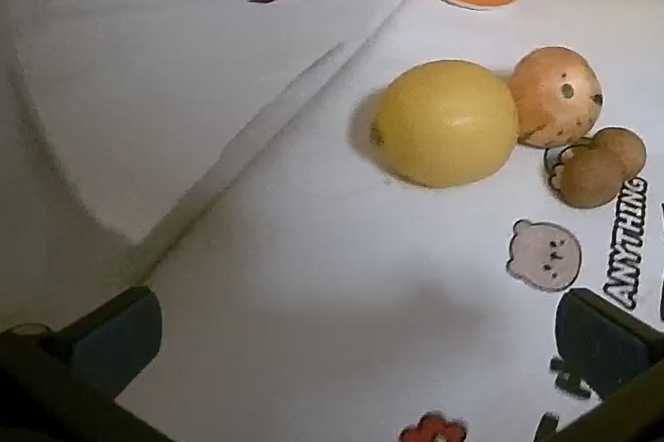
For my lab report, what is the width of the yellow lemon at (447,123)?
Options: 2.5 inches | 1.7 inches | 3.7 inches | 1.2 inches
2.5 inches

